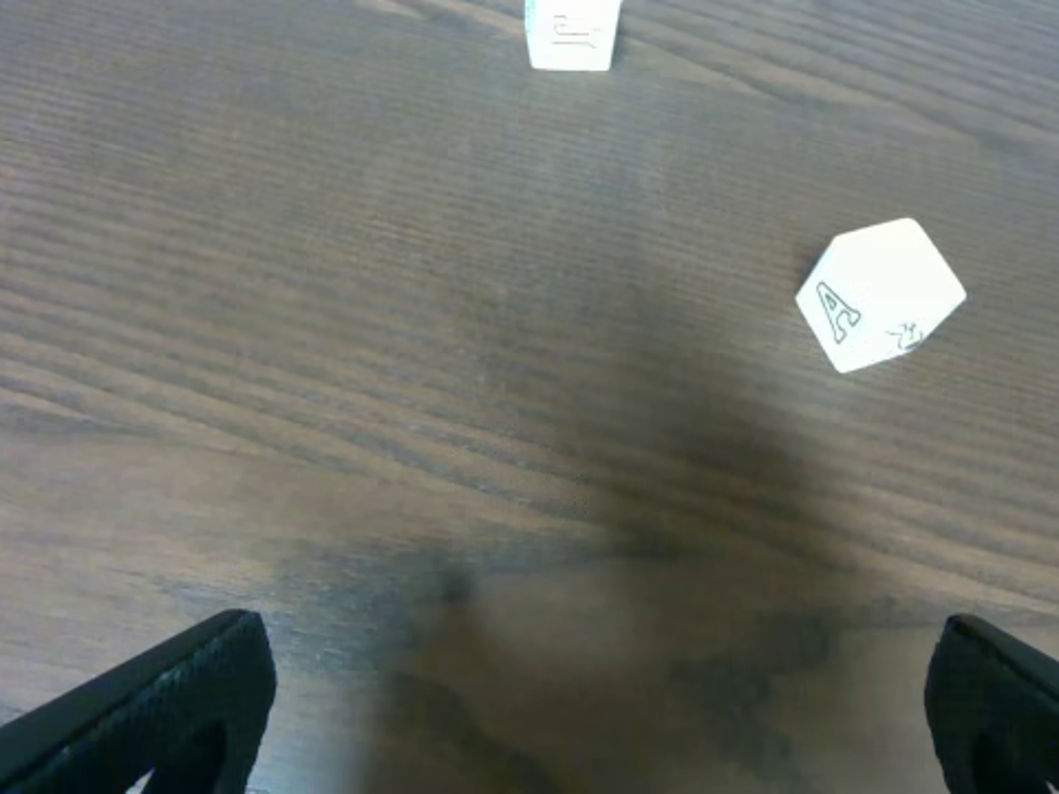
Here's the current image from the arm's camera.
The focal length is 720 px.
To end up at the block at (581, 45), should the cube at (881, 294) be nudged left or right?
A: right B: left
B: left
To get to the block at (581, 45), does the cube at (881, 294) need to travel up or down in the frame?
A: up B: down
A: up
Would the robot find the cube at (881, 294) too wide for its fingers, which open to 3.9 inches?
A: No B: Yes
A: No
